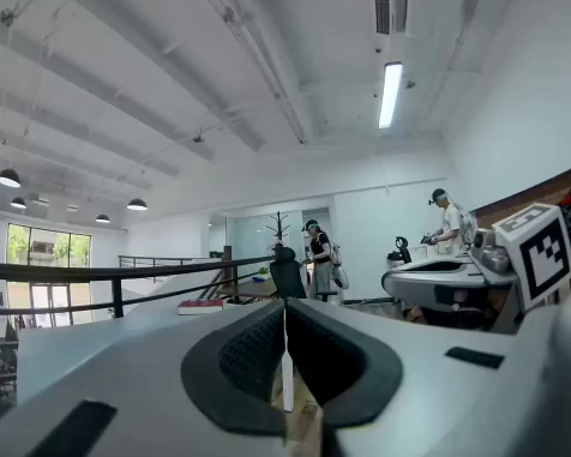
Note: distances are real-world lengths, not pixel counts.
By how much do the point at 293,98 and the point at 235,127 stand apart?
138.4 centimetres

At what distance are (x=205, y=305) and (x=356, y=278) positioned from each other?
123.25 inches

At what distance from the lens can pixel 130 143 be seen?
3227 millimetres

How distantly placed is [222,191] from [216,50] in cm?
322.2

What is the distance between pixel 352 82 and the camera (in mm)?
2150

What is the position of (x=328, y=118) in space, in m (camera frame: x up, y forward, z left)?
(2.150, 3.114, -0.839)

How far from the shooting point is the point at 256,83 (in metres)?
2.310

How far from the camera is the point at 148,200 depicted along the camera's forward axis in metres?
5.259

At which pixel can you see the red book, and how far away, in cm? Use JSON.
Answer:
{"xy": [202, 306], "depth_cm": 103.4}

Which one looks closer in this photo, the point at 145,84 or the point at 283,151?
the point at 145,84

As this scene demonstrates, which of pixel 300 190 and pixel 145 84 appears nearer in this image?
pixel 145 84

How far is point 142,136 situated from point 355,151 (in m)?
4.776

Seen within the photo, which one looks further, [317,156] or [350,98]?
[317,156]

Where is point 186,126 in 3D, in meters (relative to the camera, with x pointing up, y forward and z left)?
(2.134, 3.202, 2.109)

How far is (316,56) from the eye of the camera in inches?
72.39

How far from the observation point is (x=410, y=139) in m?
3.168

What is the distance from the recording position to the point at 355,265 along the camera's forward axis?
3.486 metres

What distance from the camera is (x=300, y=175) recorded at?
3864 millimetres
